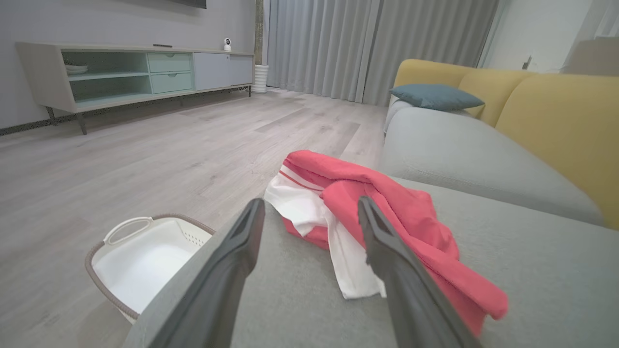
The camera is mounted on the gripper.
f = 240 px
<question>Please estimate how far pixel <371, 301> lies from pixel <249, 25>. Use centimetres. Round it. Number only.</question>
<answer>385</answer>
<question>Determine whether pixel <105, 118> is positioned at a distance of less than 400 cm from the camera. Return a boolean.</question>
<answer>true</answer>
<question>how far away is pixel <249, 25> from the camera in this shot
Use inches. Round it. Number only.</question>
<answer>125</answer>
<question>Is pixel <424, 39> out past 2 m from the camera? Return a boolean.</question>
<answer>true</answer>
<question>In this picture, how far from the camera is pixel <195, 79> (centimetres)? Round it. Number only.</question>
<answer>210</answer>
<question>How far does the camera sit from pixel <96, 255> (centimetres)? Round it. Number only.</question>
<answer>53</answer>
